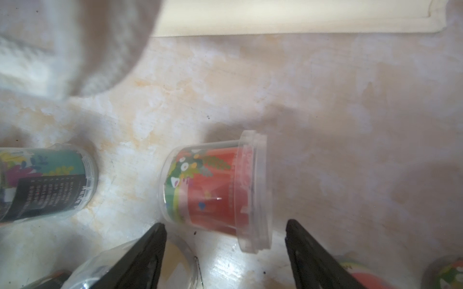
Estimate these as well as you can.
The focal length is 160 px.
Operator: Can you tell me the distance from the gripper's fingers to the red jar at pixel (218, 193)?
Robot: 22 mm.
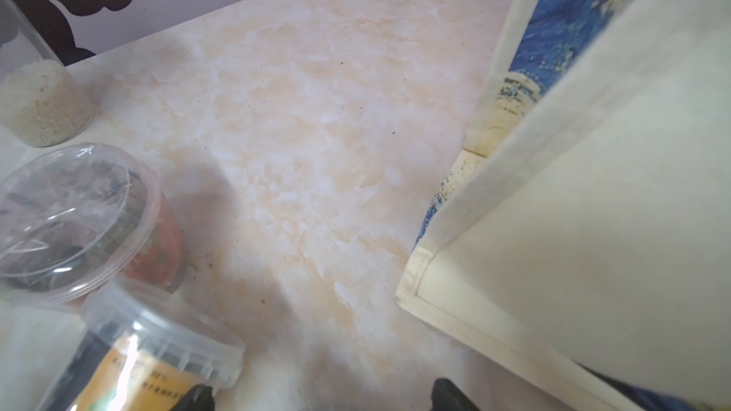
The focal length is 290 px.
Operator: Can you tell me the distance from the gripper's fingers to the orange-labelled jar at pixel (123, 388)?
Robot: 70 mm.
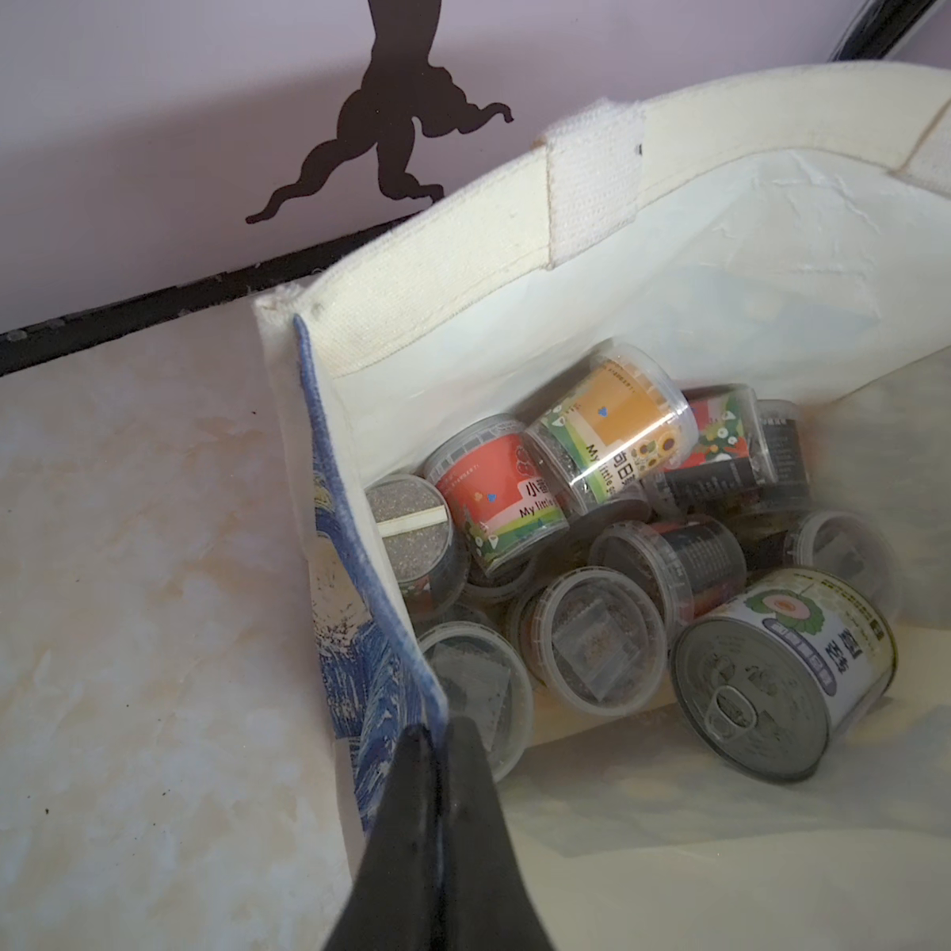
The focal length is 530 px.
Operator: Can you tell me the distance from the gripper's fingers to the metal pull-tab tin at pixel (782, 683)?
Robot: 231 mm.
